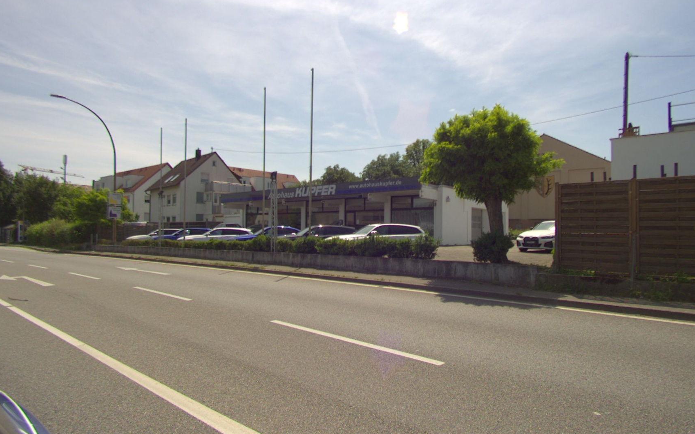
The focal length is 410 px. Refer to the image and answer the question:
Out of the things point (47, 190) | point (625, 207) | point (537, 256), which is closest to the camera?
point (625, 207)

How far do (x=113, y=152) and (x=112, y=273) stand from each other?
642 inches

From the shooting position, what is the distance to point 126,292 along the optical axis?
9583 mm

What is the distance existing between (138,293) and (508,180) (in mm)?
9225

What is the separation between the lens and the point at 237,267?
14.9 m

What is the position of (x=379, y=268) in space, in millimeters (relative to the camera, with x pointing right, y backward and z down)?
(947, -11883, 1476)

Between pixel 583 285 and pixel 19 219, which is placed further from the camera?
pixel 19 219

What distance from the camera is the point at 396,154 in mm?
56418

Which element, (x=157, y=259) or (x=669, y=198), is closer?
(x=669, y=198)

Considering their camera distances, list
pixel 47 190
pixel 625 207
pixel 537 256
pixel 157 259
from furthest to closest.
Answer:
pixel 47 190
pixel 157 259
pixel 537 256
pixel 625 207

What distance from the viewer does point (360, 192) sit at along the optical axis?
25687 mm

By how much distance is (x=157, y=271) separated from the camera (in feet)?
48.8

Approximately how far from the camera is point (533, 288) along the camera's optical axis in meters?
8.52

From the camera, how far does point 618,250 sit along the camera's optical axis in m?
7.78

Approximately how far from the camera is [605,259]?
7.92m

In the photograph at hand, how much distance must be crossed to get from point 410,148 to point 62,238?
176 feet

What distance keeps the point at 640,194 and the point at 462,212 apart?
63.2ft

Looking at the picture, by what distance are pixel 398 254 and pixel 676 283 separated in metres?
6.33

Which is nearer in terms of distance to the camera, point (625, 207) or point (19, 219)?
point (625, 207)

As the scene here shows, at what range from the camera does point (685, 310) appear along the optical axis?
20.1 feet

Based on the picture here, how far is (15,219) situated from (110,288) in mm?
68654

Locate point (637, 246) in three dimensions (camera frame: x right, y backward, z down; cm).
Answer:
(541, -754, 54)

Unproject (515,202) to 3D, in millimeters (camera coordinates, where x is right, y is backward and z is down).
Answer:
(4530, -10920, -385)
